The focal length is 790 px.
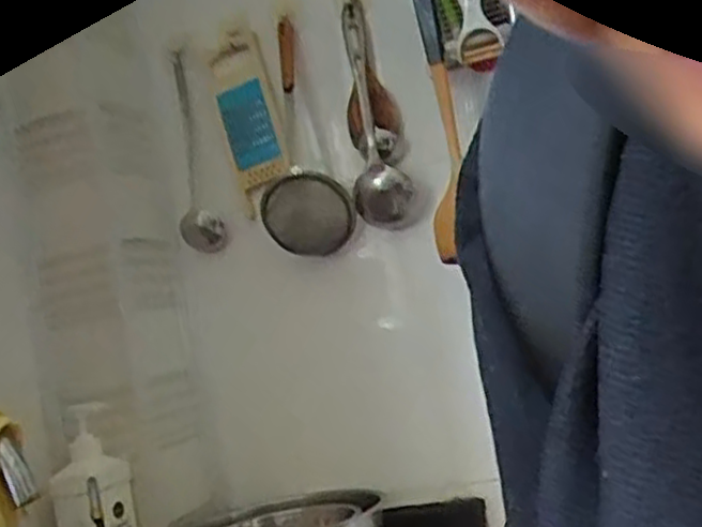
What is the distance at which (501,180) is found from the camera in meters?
0.277

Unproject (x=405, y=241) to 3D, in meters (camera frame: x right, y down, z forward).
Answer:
(0.084, -0.034, 1.222)

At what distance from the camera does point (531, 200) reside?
0.857ft

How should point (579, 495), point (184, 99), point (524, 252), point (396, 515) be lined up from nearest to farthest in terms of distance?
point (579, 495)
point (524, 252)
point (396, 515)
point (184, 99)

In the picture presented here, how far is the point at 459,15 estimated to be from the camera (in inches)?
43.48

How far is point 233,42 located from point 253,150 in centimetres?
20.0

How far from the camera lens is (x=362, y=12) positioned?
124.5 centimetres

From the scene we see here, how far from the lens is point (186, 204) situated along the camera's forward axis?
1372 mm

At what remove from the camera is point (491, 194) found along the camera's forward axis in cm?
28.1

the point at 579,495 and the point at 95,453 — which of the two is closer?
the point at 579,495

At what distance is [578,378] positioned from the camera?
23.0cm

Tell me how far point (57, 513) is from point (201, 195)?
52.2cm

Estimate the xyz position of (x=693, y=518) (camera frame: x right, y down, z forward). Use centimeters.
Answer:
(8.2, 6.1, 18.7)

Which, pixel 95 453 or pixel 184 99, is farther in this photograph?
pixel 184 99

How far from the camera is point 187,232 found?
1.278 metres

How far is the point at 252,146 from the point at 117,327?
38.9 centimetres

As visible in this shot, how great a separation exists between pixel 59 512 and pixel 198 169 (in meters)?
0.568

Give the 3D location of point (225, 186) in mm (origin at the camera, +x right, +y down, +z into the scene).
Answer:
(-213, -130, 1339)

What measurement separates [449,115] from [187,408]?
583mm

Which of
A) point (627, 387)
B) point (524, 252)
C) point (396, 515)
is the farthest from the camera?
point (396, 515)

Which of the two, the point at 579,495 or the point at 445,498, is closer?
the point at 579,495

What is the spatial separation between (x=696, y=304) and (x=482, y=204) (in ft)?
0.339

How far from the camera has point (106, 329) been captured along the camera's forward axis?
52.12 inches
